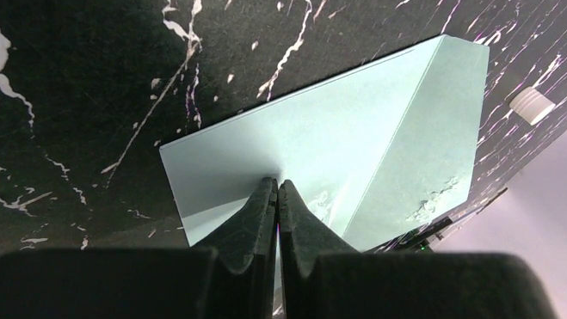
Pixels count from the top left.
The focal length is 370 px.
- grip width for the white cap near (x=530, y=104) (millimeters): 24
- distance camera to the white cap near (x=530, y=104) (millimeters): 258
